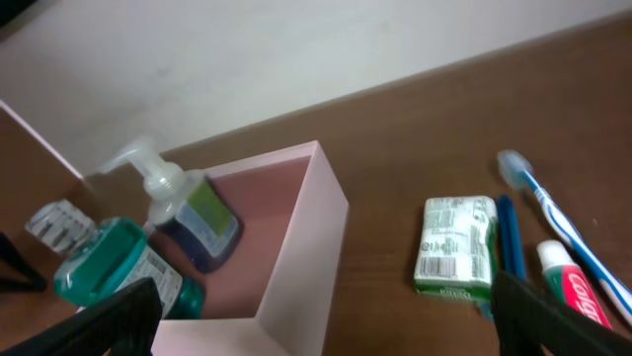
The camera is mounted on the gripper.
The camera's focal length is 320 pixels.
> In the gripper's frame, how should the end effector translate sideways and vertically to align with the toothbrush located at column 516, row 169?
right: 7.1 inches / down: 1.6 inches
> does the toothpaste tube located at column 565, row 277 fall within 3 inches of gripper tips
no
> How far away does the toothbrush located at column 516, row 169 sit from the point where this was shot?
around 11.2 inches
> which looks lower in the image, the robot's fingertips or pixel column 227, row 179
the robot's fingertips
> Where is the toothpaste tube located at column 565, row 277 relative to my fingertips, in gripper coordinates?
right: 6.3 inches / down: 2.8 inches / forward: 3.4 inches
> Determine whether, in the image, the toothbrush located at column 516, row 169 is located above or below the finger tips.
above
